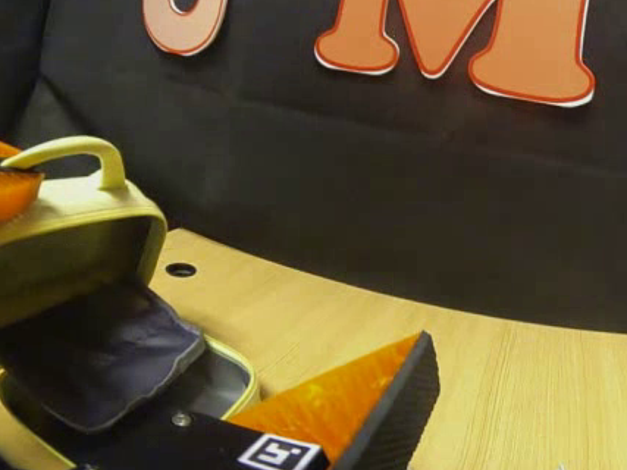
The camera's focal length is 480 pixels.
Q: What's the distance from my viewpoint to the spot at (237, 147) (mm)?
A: 751 mm
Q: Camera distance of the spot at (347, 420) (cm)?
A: 11.4 cm
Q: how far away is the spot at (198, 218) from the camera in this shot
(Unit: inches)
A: 34.8 in
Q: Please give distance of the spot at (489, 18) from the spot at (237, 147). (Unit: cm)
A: 45.1 cm
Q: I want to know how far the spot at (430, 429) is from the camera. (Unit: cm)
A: 47.4 cm
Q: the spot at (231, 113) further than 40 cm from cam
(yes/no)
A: yes
